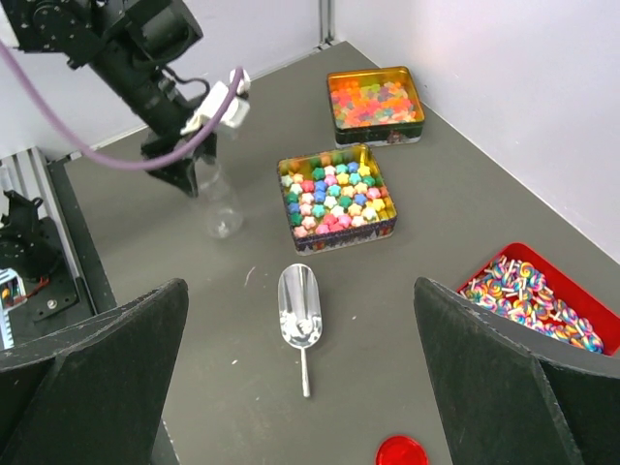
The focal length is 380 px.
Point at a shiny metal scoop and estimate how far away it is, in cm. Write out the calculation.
Position in the image: (297, 288)
Opposite edges: (295, 265), (307, 396)
Apparent size = √((307 − 295)² + (396 − 265)²) = 132 px
Physical size ≈ 18.0 cm
Distance = focal length × physical size ÷ apparent size = 380 × 18.0 ÷ 132 = 51.8 cm
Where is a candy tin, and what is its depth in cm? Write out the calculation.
Position in the image: (339, 203)
Opposite edges: (285, 209), (386, 186)
Apparent size = √((386 − 285)² + (209 − 186)²) = 104 px
Physical size ≈ 18.0 cm
Distance = focal length × physical size ÷ apparent size = 380 × 18.0 ÷ 104 = 65.8 cm
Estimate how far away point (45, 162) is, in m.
0.790
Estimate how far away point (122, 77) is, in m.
0.400
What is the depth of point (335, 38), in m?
0.971
